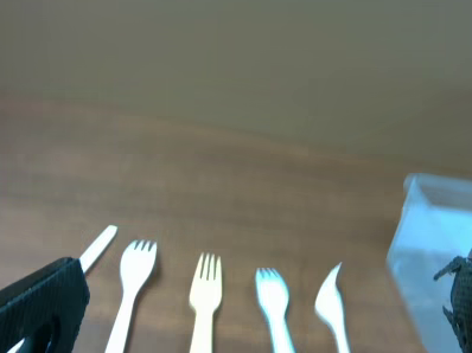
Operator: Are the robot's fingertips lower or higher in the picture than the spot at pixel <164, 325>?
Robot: Higher.
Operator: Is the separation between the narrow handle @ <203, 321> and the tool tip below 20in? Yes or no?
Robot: Yes.
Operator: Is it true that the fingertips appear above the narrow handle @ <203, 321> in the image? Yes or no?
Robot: Yes.
